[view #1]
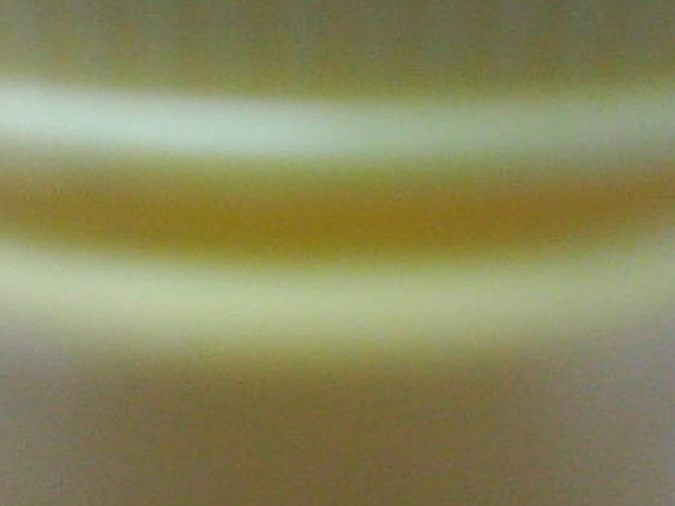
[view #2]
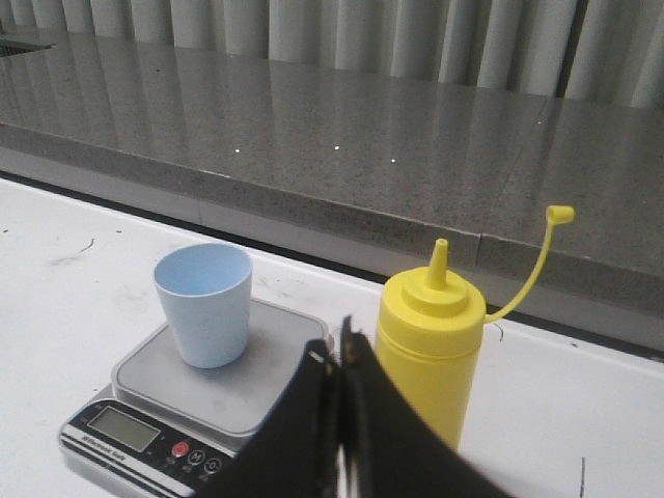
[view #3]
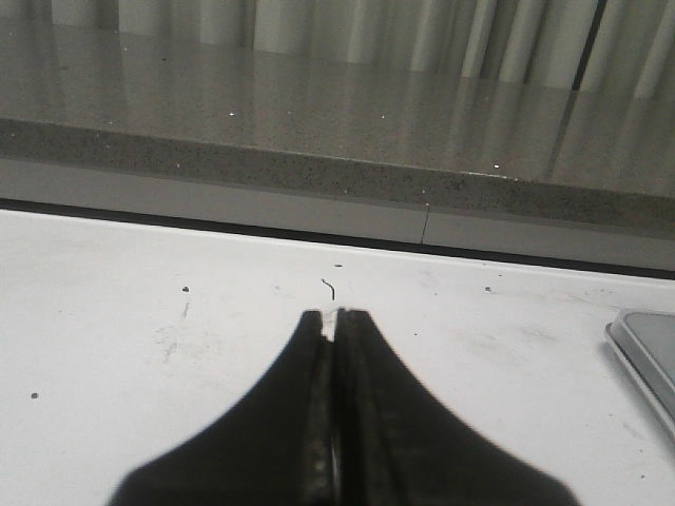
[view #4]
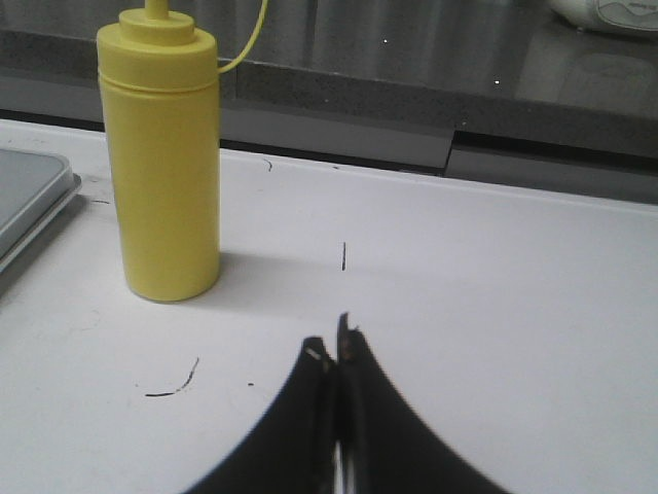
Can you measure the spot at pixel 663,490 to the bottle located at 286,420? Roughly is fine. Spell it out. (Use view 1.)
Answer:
Six centimetres
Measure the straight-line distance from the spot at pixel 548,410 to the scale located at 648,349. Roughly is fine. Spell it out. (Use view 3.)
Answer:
Nine centimetres
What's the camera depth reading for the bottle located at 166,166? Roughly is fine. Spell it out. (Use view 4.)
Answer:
Twenty-eight centimetres
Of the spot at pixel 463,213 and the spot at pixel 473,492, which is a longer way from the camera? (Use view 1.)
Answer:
The spot at pixel 463,213
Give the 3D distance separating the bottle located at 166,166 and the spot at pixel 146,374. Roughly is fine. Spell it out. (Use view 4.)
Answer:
Twelve centimetres
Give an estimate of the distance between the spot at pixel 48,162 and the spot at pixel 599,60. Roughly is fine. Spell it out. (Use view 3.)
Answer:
One hundred five centimetres
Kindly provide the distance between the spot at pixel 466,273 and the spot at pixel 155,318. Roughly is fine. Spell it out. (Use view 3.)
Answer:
Thirty centimetres
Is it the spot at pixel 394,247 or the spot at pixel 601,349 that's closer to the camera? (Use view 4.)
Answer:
The spot at pixel 601,349
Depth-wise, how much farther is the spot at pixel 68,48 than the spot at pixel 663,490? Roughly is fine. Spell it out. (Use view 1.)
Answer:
Eleven centimetres
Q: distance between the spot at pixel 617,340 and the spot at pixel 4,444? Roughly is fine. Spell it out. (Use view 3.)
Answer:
Forty-two centimetres
